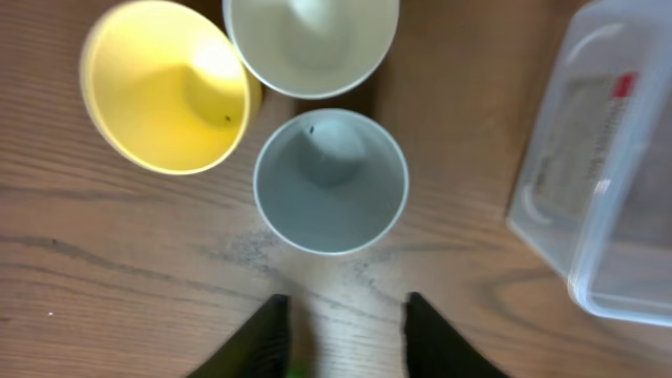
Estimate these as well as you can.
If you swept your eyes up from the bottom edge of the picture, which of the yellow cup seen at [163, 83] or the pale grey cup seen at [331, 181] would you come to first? the pale grey cup
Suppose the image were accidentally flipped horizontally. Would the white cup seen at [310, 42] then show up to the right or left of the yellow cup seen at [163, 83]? left
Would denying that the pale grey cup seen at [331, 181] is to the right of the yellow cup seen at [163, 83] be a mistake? yes
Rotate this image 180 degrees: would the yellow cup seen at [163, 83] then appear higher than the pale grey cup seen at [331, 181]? no
